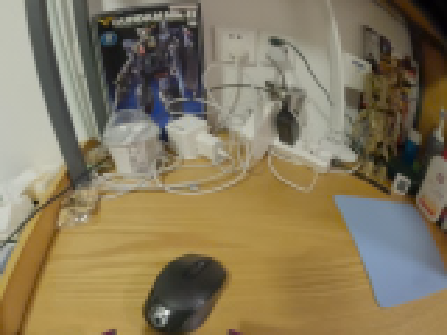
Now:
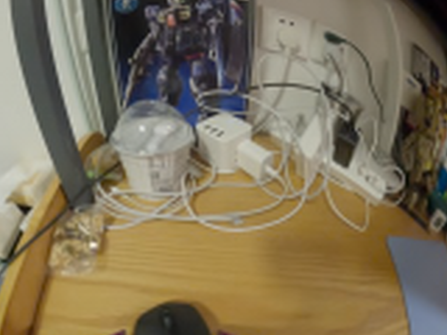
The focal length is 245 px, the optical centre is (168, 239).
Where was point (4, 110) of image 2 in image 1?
[17, 123]
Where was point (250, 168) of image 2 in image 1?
[207, 153]
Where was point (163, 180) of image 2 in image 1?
[139, 163]
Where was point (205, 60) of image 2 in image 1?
[168, 76]
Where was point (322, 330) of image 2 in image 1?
[262, 255]
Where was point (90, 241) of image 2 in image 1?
[88, 205]
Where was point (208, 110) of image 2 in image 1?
[174, 114]
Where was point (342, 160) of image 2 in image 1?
[287, 139]
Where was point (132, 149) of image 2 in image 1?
[116, 142]
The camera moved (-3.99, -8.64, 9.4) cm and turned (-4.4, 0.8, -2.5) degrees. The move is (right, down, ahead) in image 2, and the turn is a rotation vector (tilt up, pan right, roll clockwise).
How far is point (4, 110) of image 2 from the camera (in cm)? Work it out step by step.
Match in image 1: (17, 123)
Lens distortion: too large to triangulate
Depth by eye: about 39.3 cm
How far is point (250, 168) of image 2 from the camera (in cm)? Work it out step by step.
Match in image 1: (207, 153)
Lens distortion: too large to triangulate
Depth by eye: about 30.7 cm
